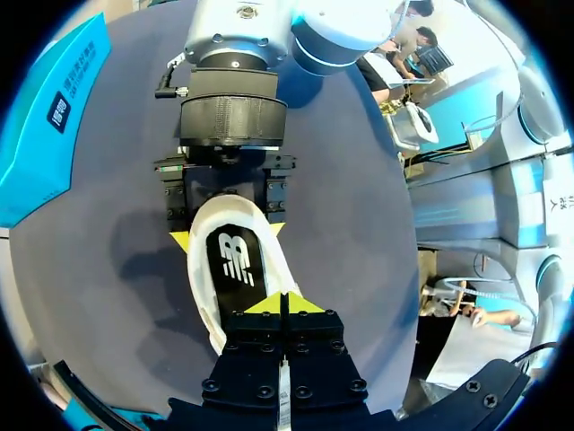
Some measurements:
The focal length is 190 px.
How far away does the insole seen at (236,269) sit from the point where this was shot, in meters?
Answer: 0.192 m.
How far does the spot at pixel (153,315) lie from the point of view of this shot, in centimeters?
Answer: 17.9 cm.
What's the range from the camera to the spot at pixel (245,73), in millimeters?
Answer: 106 mm.
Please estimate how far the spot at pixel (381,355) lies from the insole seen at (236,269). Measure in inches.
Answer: 15.7 in.
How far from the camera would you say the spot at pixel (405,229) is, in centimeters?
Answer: 35.7 cm.
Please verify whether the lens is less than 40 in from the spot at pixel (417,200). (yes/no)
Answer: Yes.
